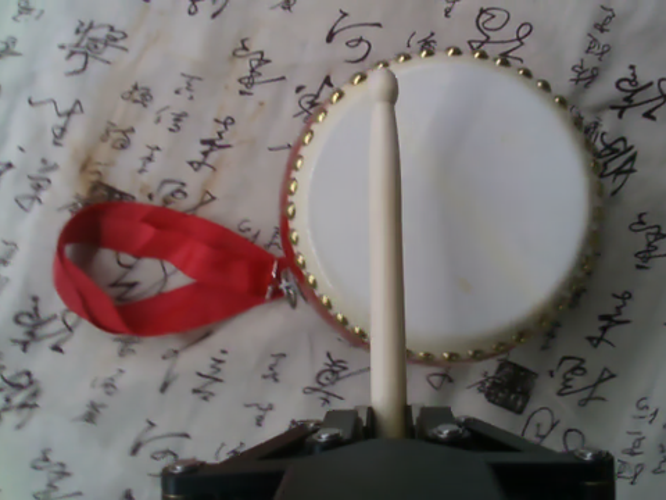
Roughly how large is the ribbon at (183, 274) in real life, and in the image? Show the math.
Real size ~ 13.8 cm
Opposite edges: (54, 260), (274, 284)
Size in the image = sqrt((274 - 54)**2 + (284 - 260)**2) = 221 px
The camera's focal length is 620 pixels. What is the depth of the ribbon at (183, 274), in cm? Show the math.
Depth = focal length * real size / size in the image = 620 * 13.8 / 221 = 38.7 cm
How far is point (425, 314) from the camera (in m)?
0.317
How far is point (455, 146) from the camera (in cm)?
31.8
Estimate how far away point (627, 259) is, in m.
0.436
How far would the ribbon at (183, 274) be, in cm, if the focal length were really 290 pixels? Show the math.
Depth = focal length * real size / size in the image = 290 * 13.8 / 221 = 18.1 cm
